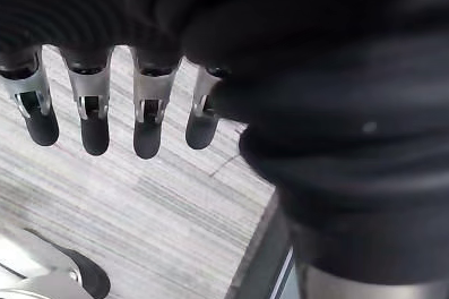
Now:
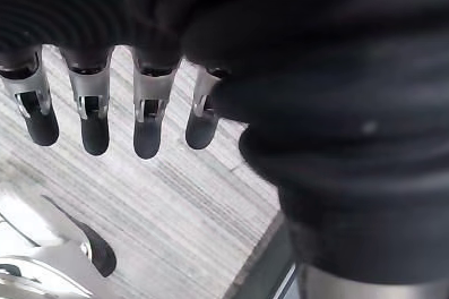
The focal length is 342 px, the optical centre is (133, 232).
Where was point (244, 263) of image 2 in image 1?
[239, 264]
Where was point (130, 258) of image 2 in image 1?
[123, 277]
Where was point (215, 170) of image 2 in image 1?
[195, 177]
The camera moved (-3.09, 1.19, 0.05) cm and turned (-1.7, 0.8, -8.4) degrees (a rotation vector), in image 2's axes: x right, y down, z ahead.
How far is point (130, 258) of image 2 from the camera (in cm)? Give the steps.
In image 1: (123, 277)
Lens distortion: small
Corrected for the turn = (123, 277) rotated by (1.7, -0.8, 8.4) degrees = (113, 264)
Parallax in x = 113 - 130 = -17 px
Pixels from centre = 113 - 133 = -20 px
Depth = (focal length * move right - pixels from centre * move ahead) / parallax = (342 * (-3.09) - (-20) * 0.05) / (-17) = (-1056.78 - (-1)) / (-17) = -1055.78 / (-17) = 62.1 cm
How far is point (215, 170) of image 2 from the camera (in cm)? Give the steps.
In image 1: (195, 177)
Lens distortion: small
Corrected for the turn = (195, 177) rotated by (1.7, -0.8, 8.4) degrees = (199, 176)
Parallax in x = 199 - 215 = -16 px
Pixels from centre = 199 - 133 = 66 px
Depth = (focal length * move right - pixels from centre * move ahead) / parallax = (342 * (-3.09) - 66 * 0.05) / (-16) = (-1056.78 - 3.3) / (-16) = -1060.08 / (-16) = 66.3 cm
